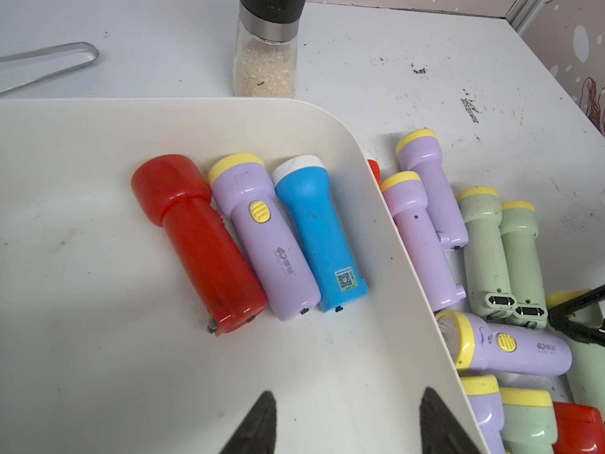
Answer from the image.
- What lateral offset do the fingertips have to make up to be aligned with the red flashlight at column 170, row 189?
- 120 mm left
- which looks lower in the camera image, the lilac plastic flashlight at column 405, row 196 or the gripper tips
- the gripper tips
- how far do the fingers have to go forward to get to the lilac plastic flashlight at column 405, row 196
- 190 mm
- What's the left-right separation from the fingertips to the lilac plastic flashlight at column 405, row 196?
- 53 mm right
